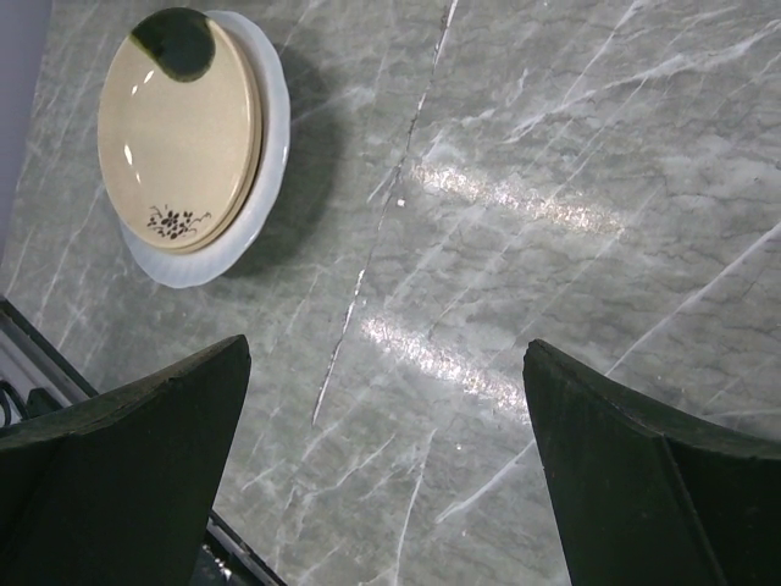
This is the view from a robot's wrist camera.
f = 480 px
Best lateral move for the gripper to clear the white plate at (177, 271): right.
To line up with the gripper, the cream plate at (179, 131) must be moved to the right in this image.
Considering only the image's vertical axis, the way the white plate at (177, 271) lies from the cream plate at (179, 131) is down.
